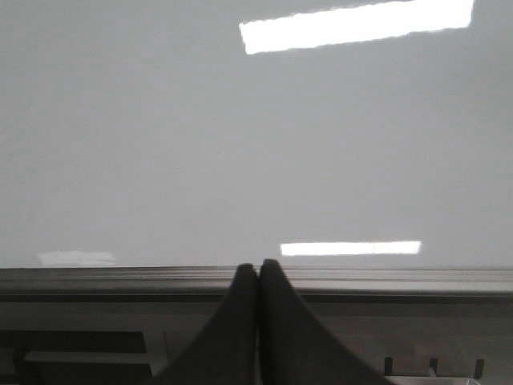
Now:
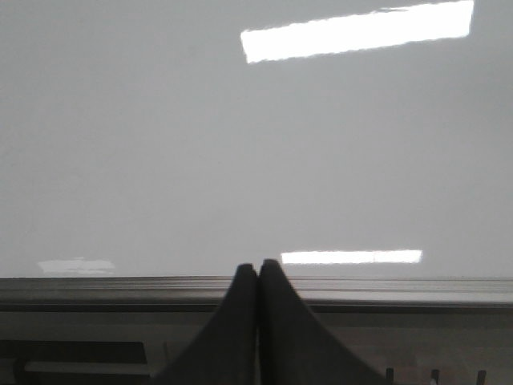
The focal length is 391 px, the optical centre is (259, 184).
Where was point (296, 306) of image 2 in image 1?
on the gripper
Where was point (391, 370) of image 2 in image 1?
[390, 359]
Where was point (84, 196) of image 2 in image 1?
[82, 187]
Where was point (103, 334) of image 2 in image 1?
[102, 324]
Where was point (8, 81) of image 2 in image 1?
[4, 70]
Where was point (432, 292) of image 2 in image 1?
[431, 281]
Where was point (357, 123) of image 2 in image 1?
[357, 112]
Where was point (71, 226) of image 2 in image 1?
[69, 216]
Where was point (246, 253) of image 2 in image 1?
[244, 244]
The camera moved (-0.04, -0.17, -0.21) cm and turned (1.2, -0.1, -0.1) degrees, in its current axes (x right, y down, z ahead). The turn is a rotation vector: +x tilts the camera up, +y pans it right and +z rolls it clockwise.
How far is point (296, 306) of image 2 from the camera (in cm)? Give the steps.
In image 1: it moves with the camera, so can't triangulate
Estimated depth: about 8.7 cm
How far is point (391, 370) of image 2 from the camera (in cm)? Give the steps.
In image 1: (390, 359)
Lens distortion: small
Corrected for the turn = (390, 359) rotated by (-1.2, 0.1, 0.1) degrees = (392, 369)
Disparity in x = 392 - 391 = 1 px, too small to triangulate
Estimated depth: about 36.3 cm
